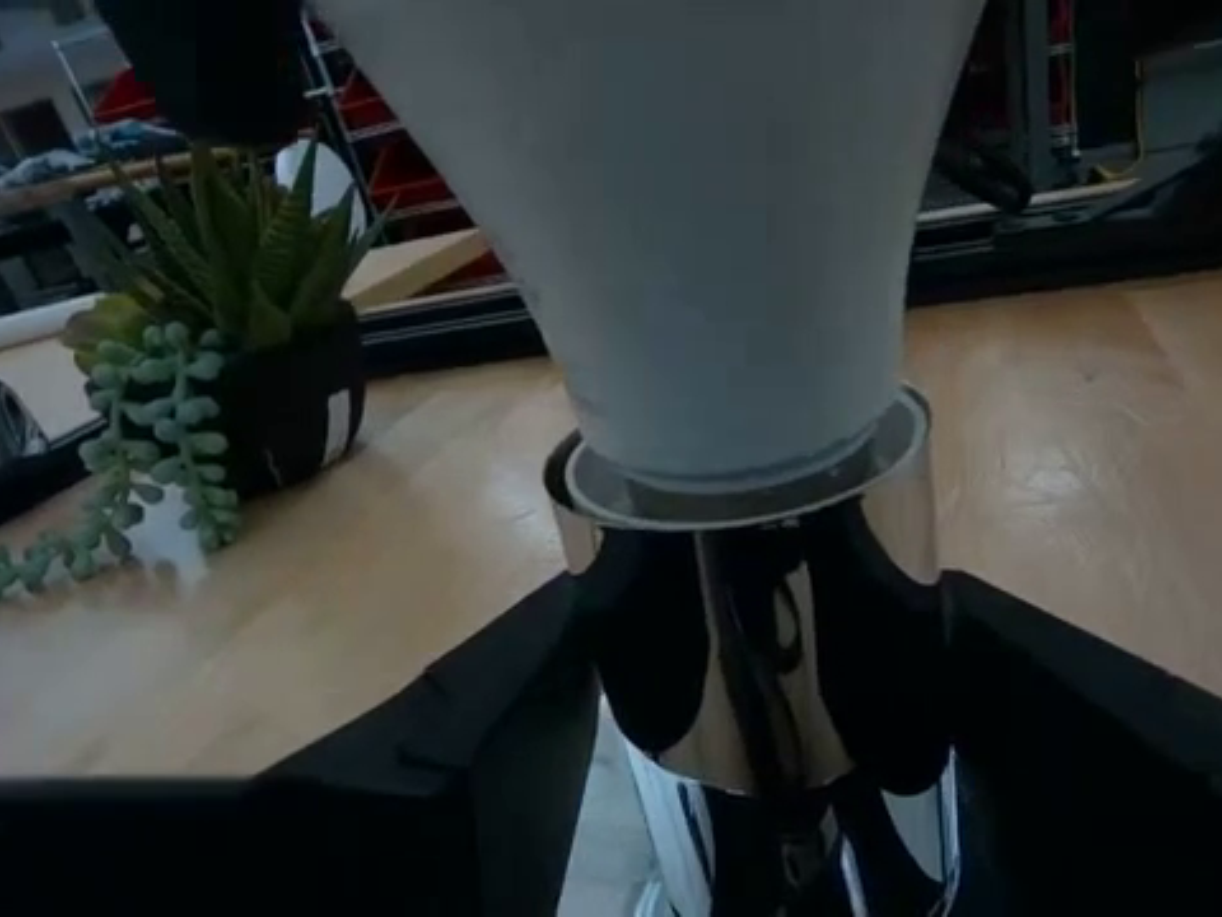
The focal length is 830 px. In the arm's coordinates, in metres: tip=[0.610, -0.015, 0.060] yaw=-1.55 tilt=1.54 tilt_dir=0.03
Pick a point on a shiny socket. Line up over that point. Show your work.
Shiny socket: at (759, 635)
Where the gripper would land: (815, 869)
Offset right in the picture ≈ -0.001 m
Offset up in the picture ≈ -0.028 m (measured parallel to the ground, though from here the point appears above the landing spot)
Picture right, in the arm's axes = (cos(yaw), sin(yaw)) = (cos(-1.55), sin(-1.55)) = (0.021, -1.000)
Picture up, in the arm's axes = (-sin(yaw), cos(yaw)) = (1.000, 0.021)
Move = offset right * picture right + offset up * picture up = -0.001 * (0.021, -1.000) + (-0.028) * (1.000, 0.021) = (-0.028, 0.000) m
Goal = tip + move = (0.610, -0.015) + (-0.028, 0.000) = (0.582, -0.015) m
Length of the move = sqrt((-0.028)^2 + 0.000^2) = 0.028 m
Lined up already (within 0.02 m)? 0.028 >= 0.02, so no
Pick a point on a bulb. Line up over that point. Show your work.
Bulb: at (686, 230)
Where the gripper would land: (815, 869)
Offset right in the picture ≈ -0.001 m
Offset up in the picture ≈ -0.031 m (measured parallel to the ground, though from here the point appears above the landing spot)
Picture right, in the arm's axes = (cos(yaw), sin(yaw)) = (cos(-1.55), sin(-1.55)) = (0.021, -1.000)
Picture up, in the arm's axes = (-sin(yaw), cos(yaw)) = (1.000, 0.021)
Move = offset right * picture right + offset up * picture up = -0.001 * (0.021, -1.000) + (-0.031) * (1.000, 0.021) = (-0.031, 0.000) m
Goal = tip + move = (0.610, -0.015) + (-0.031, 0.000) = (0.579, -0.015) m
Length of the move = sqrt((-0.031)^2 + 0.000^2) = 0.031 m
Lined up already (within 0.02 m)? 0.031 >= 0.02, so no
